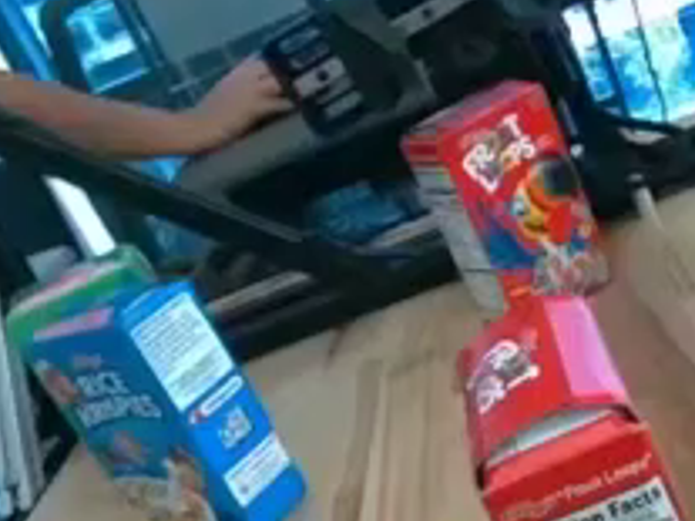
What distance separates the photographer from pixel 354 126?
23.44 inches

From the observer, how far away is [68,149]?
0.756 m

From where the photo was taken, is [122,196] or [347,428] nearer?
[347,428]

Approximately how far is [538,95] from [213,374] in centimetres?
23.1

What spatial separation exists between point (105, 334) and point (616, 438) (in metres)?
0.321

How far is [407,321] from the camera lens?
2.378 ft

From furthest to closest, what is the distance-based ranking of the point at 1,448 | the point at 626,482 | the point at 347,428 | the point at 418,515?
the point at 1,448, the point at 347,428, the point at 418,515, the point at 626,482

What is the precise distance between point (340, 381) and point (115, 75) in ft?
4.219

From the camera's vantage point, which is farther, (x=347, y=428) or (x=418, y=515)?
(x=347, y=428)

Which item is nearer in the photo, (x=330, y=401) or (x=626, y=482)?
(x=626, y=482)

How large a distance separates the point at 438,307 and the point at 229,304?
0.668 ft

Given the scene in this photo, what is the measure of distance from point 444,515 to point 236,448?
4.20 inches

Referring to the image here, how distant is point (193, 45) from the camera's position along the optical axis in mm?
1819

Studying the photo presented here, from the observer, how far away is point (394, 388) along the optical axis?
631 millimetres

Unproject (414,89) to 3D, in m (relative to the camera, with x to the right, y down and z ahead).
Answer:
(0.033, -0.078, 0.518)

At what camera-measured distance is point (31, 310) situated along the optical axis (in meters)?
0.618

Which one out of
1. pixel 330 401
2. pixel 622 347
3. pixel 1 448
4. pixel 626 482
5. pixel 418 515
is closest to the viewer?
pixel 626 482

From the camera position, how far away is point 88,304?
530 mm

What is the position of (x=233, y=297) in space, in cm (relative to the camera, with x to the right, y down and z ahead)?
(-8.1, 3.0, 87.5)

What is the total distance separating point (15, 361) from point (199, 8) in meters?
1.133

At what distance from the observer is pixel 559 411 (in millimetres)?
231

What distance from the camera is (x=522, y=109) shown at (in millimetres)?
597

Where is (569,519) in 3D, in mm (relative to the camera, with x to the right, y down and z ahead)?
(47, 56, 229)
